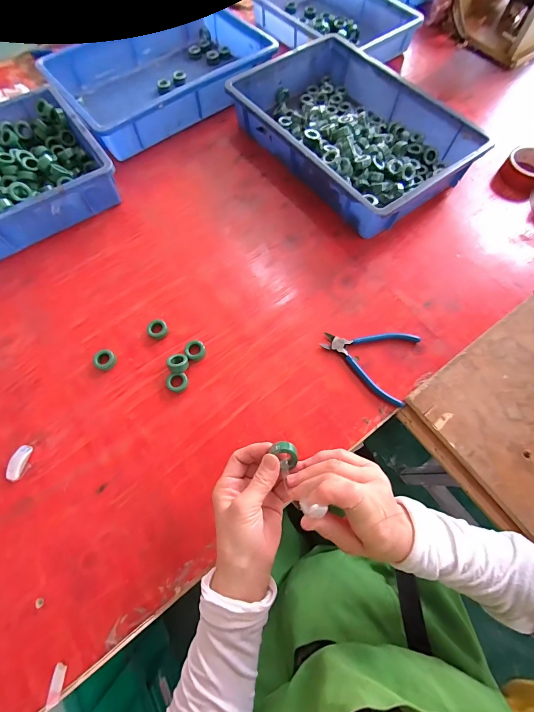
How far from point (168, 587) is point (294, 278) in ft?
1.532

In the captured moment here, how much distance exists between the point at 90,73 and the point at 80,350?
0.681 m

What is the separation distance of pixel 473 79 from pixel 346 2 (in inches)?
15.74

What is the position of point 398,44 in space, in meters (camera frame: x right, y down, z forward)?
(0.307, -0.727, 0.728)

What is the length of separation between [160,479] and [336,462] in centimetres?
24.7

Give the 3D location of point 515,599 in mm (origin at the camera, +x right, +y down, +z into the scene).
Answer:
(241, 236, 303)

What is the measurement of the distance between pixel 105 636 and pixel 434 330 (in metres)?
0.600

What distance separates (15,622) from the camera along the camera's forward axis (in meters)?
0.359

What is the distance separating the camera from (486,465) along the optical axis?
0.415m

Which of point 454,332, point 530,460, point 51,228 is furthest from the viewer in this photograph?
point 51,228

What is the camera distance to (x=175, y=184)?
63.3 centimetres

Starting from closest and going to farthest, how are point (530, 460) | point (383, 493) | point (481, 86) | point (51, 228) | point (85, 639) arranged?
point (383, 493) → point (85, 639) → point (530, 460) → point (51, 228) → point (481, 86)

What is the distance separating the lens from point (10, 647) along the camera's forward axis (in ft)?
1.150

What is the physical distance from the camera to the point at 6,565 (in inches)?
15.02

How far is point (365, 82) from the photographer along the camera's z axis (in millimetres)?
664

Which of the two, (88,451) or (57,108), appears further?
(57,108)

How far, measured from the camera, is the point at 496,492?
405 millimetres

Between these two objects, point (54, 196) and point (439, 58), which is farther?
point (439, 58)

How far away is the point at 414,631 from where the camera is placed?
36.6 centimetres

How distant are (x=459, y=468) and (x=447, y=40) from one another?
106.5cm

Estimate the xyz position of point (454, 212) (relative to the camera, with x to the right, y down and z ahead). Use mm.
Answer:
(364, -278, 607)

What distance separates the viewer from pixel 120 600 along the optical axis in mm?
372
